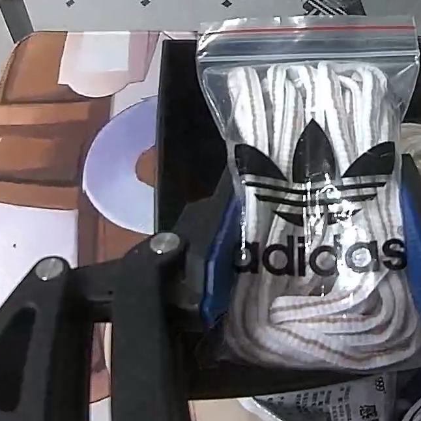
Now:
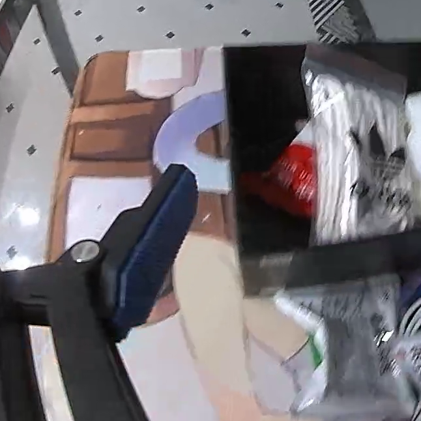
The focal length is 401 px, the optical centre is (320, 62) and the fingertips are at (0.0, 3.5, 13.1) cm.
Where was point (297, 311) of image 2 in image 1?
[263, 407]
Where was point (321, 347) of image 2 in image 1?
out of view
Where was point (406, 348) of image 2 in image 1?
out of view
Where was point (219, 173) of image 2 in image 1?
[149, 208]
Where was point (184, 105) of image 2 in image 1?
[126, 110]
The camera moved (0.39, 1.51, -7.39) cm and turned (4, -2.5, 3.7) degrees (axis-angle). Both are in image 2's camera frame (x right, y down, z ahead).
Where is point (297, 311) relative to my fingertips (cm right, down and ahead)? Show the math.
Same point in image 1: (263, 407)
Lens distortion: too large to triangulate
Depth ≈ 16.9 cm
Right of the camera ≈ -1.2 cm
Down from the camera ≈ 12.2 cm
From the fingertips = (right, down, depth) - fingertips = (-1.2, 12.2, 16.9) - (0.0, 3.5, 13.1) = (-1.2, 8.7, 3.8) cm
Is that point where the fingertips would close? no
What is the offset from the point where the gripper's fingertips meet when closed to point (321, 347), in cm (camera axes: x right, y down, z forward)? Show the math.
Same point in image 1: out of view, so can't triangulate
Depth ≈ 15.4 cm
Right of the camera ≈ 0.0 cm
Down from the camera ≈ 13.4 cm
From the fingertips = (right, down, depth) - fingertips = (0.0, 13.4, 15.4) - (0.0, 3.5, 13.1) = (0.0, 9.9, 2.3) cm
Is that point where the fingertips would close? no
